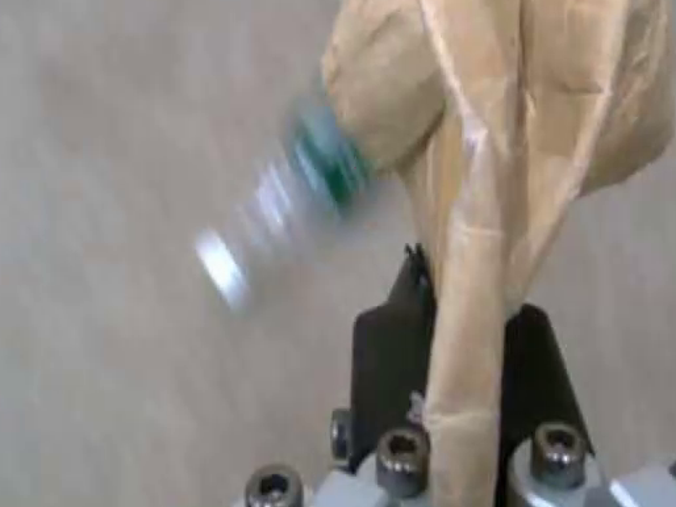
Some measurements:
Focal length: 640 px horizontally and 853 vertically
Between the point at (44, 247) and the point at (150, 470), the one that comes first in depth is the point at (150, 470).
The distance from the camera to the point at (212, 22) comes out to 0.62 metres.
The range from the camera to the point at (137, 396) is 0.44 metres.
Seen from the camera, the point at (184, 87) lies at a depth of 0.58 metres.
